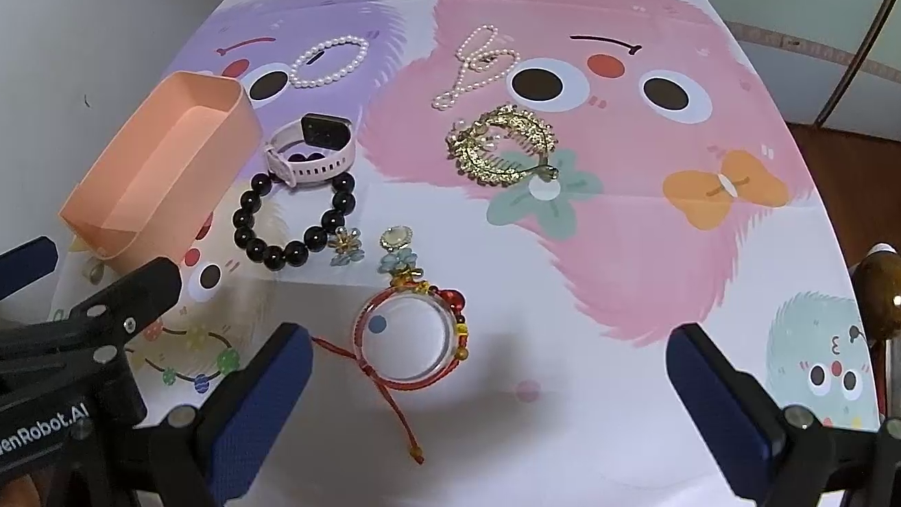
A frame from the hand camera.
Operator: In relation to the pink-strapped smartwatch, is the gold hair clip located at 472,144 right or left in the image?
a) right
b) left
Robot: a)
Operator: Toward the pink box located at 140,206: must the pink-strapped smartwatch shift left or right in the frame?
a) right
b) left
Robot: b)
Operator: Check this for me: is the gold hair clip narrower than 10 cm?
a) No
b) Yes
Robot: b)
